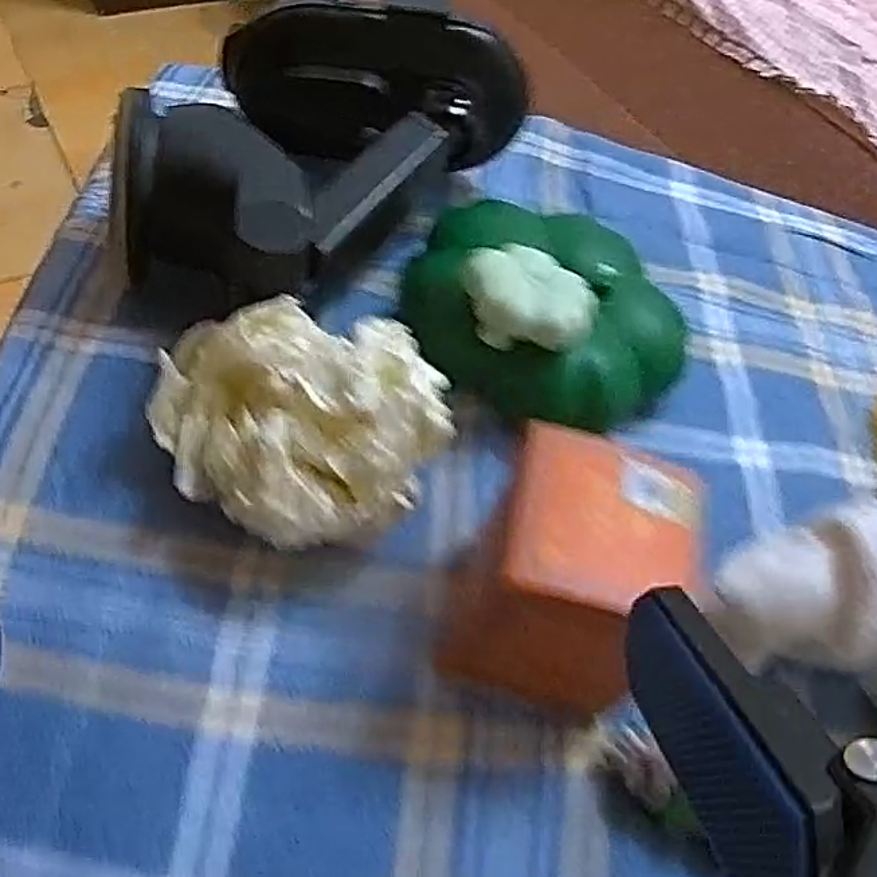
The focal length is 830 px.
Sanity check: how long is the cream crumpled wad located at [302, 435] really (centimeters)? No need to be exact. 7 centimeters
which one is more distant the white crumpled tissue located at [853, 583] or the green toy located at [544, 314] the green toy
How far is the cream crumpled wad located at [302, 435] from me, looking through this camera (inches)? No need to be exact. 7 inches
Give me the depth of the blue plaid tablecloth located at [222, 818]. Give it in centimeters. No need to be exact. 16 centimeters
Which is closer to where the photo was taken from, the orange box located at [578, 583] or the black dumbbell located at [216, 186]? the orange box
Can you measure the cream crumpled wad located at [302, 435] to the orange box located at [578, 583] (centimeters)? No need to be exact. 7 centimeters
